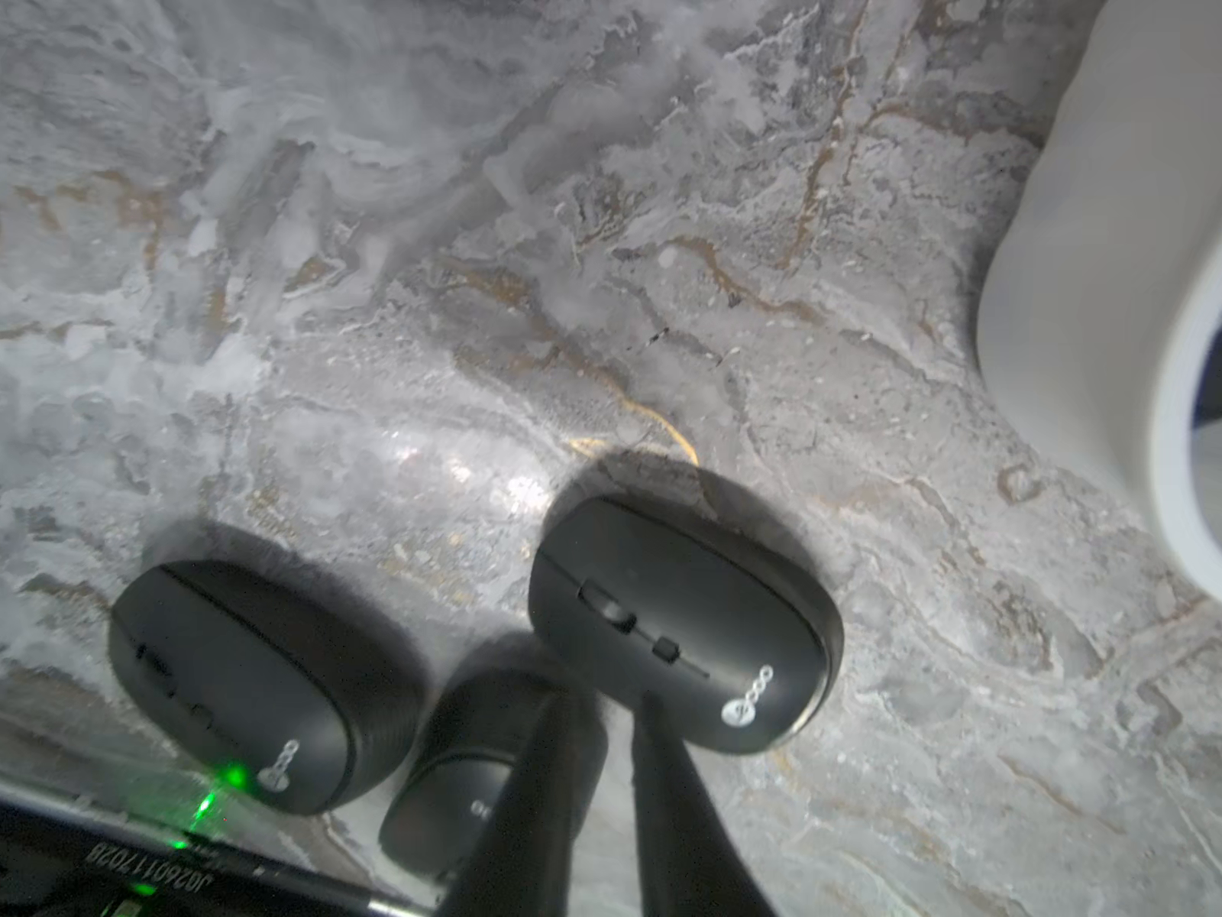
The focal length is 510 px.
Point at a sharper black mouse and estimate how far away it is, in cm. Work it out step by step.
Pixel: (671, 609)
Edge pixels: (541, 544), (824, 697)
Size in pixels = sqrt((824 - 541)^2 + (697 - 544)^2) = 322 px
Actual size ≈ 8.8 cm
Depth = focal length * actual size / size in pixels = 510 * 8.8 / 322 = 13.9 cm
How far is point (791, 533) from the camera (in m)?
0.161
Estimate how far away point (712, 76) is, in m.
0.124
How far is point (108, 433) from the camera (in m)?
0.154
